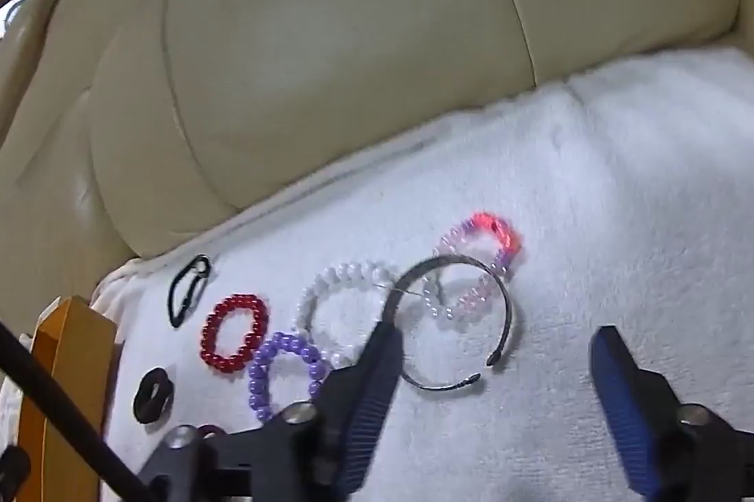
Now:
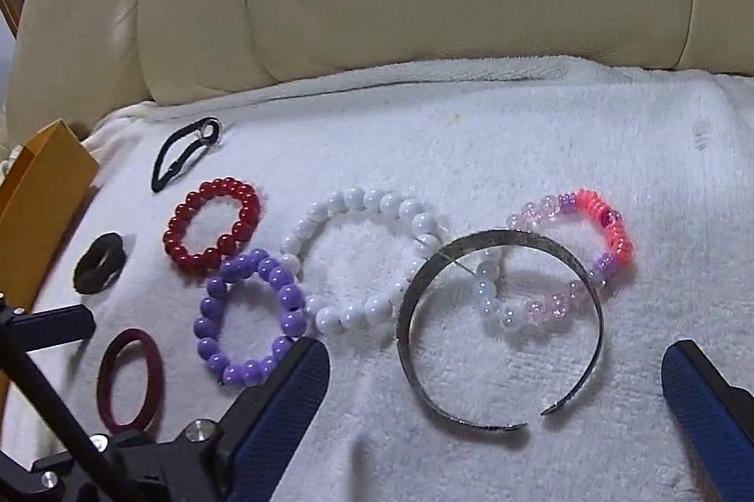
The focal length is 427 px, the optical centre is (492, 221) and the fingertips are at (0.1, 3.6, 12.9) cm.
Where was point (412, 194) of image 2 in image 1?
[367, 259]
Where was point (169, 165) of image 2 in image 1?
[181, 302]
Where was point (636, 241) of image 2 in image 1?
[521, 232]
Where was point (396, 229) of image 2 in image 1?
[364, 286]
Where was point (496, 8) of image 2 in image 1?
[381, 100]
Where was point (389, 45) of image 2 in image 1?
[315, 155]
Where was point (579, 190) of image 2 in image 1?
[474, 214]
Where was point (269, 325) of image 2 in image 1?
[300, 381]
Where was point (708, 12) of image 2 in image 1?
[541, 35]
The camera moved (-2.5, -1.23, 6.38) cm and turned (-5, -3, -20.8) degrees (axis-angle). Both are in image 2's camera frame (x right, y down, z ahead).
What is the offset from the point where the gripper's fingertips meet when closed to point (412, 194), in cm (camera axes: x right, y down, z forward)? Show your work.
Match in image 1: (367, 259)
Lens distortion: too large to triangulate
Estimated depth ≈ 17.2 cm
Right of the camera = (x - centre x) × depth / focal length = (412 - 492) × 17.2 / 427 = -3.2 cm
Down from the camera = (y - centre y) × depth / focal length = (194 - 221) × 17.2 / 427 = -1.1 cm
Offset = (right, down, depth) - fingertips = (-3.2, -1.1, 17.2) - (0.1, 3.6, 12.9) = (-3.3, -4.7, 4.3) cm
Is that point where the fingertips would close? no
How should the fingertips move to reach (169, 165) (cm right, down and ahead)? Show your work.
Match in image 1: (181, 302)
Lens distortion: too large to triangulate
Estimated depth ≈ 21.5 cm
Right of the camera ≈ -20.8 cm
Down from the camera ≈ -3.6 cm
Offset = (right, down, depth) - fingertips = (-20.8, -3.6, 21.5) - (0.1, 3.6, 12.9) = (-20.9, -7.2, 8.6) cm
Is that point where the fingertips would close? no
